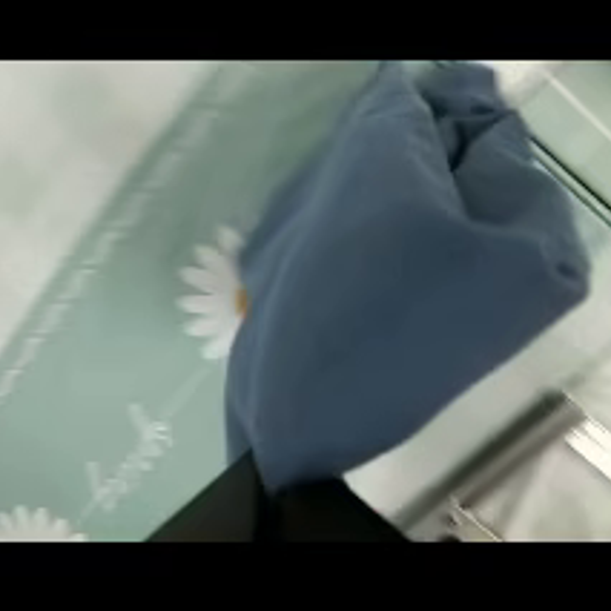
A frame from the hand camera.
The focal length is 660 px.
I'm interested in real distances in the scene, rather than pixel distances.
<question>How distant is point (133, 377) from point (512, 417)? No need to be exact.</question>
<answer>Somewhere around 0.28 m.</answer>
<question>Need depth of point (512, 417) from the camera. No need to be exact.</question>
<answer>0.47 m.</answer>
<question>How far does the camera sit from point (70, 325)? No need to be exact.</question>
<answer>0.50 m, roughly.</answer>
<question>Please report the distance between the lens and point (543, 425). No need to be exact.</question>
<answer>Depth: 0.46 m.</answer>
